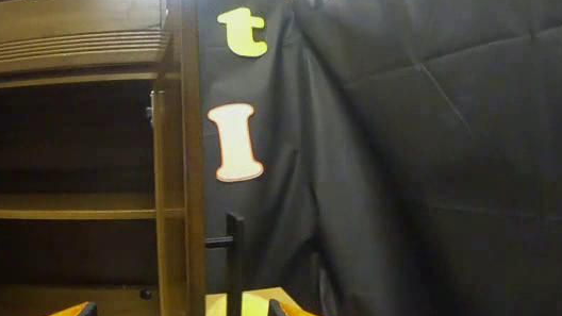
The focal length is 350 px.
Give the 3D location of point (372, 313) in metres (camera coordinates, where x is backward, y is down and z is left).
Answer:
(-0.934, 0.524, -0.311)

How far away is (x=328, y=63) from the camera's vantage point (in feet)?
3.945

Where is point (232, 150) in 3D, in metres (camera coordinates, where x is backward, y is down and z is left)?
(-1.284, -0.032, 0.181)

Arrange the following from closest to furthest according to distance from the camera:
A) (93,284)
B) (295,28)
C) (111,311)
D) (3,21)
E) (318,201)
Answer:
1. (3,21)
2. (111,311)
3. (93,284)
4. (318,201)
5. (295,28)

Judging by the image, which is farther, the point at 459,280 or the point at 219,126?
the point at 219,126

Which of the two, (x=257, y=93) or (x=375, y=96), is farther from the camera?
(x=257, y=93)

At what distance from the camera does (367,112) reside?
0.991 m

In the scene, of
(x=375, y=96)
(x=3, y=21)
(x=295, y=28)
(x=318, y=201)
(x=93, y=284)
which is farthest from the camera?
(x=295, y=28)

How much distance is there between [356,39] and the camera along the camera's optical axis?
102.2 cm

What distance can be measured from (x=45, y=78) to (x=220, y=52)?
3.290 ft

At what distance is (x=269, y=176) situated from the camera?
1.344m

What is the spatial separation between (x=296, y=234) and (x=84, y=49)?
1.128 metres

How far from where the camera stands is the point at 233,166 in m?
1.281

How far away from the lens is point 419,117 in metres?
0.778

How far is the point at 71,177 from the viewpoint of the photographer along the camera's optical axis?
0.653 metres

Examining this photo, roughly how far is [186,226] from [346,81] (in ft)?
3.281

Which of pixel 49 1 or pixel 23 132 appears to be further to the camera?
pixel 23 132

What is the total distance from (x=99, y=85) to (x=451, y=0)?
2.413 ft

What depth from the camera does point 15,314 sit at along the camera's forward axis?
480 mm

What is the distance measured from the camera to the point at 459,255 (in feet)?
2.112

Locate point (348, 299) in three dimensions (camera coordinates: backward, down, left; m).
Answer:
(-1.024, 0.511, -0.248)

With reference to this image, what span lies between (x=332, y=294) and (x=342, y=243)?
22.8 centimetres

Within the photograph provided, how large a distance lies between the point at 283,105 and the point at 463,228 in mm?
943
